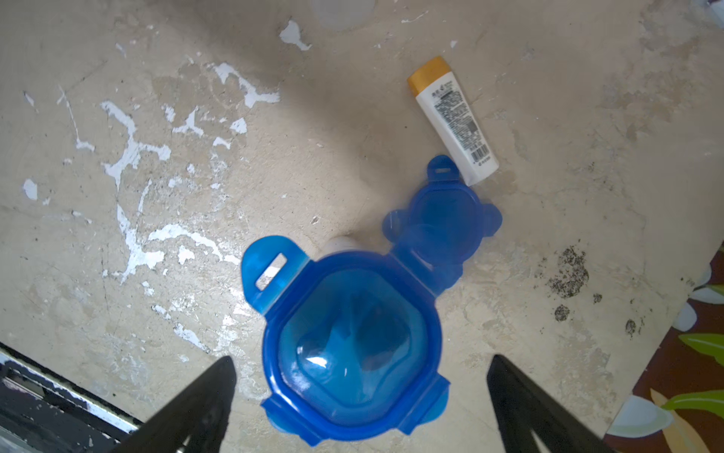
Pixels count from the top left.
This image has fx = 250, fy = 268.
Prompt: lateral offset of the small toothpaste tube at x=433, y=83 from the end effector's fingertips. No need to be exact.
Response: Right: 7 centimeters.

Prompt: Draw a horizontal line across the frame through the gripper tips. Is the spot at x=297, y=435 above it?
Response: No.

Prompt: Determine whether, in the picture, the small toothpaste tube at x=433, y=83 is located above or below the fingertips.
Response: Above.

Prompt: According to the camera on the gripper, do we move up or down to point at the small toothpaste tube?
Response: Up.

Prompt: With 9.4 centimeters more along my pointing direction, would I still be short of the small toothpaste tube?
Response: Yes.

